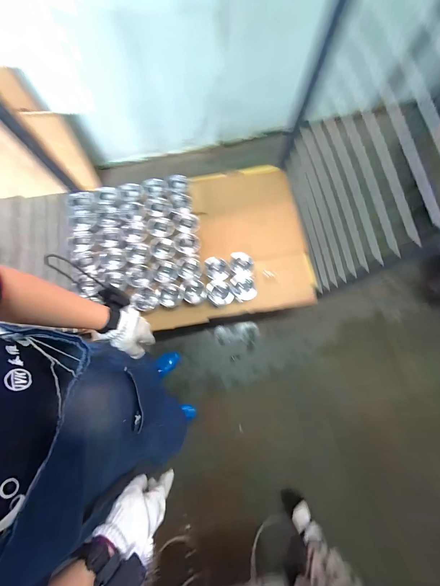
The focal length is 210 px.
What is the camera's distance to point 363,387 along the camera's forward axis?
1.270 metres

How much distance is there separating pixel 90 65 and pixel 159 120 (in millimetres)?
372

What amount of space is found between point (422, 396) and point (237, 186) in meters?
1.447

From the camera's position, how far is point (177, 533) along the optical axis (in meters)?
0.983

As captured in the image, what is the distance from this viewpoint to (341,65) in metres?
1.195

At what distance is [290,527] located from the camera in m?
0.957

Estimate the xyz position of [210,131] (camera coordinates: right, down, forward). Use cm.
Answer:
(-6.5, -109.4, 144.3)

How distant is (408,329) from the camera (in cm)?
125.3

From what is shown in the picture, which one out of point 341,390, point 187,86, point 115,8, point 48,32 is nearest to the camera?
point 115,8

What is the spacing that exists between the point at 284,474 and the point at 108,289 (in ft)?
4.320

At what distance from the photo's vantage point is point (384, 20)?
1006 mm

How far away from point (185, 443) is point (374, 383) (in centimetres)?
119.9

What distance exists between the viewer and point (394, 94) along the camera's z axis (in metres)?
1.375

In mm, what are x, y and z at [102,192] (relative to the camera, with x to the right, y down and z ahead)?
(-527, -453, 960)

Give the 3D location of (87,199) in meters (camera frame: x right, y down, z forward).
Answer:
(-0.596, -0.420, 0.959)

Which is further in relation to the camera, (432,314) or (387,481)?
(432,314)

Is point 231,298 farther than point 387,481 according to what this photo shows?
No

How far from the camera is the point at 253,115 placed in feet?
4.677

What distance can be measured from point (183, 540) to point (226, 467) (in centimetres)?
34.4

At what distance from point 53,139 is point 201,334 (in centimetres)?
122.9

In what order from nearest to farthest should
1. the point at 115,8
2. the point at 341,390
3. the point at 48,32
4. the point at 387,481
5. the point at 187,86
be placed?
the point at 115,8 → the point at 48,32 → the point at 387,481 → the point at 187,86 → the point at 341,390

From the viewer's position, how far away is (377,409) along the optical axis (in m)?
1.191

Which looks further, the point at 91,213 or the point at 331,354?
the point at 331,354
